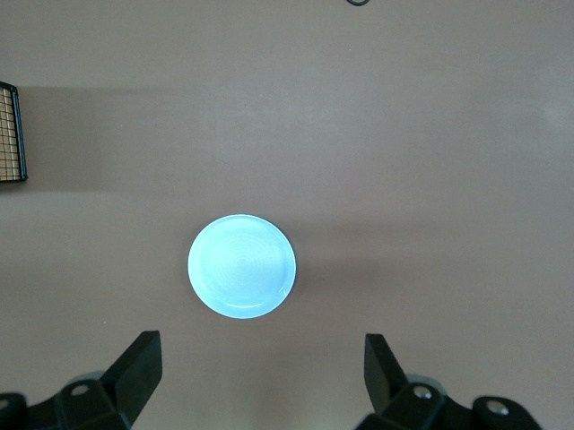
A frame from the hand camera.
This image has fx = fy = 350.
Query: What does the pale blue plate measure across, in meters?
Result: 0.186 meters
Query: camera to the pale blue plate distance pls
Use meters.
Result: 0.613 meters
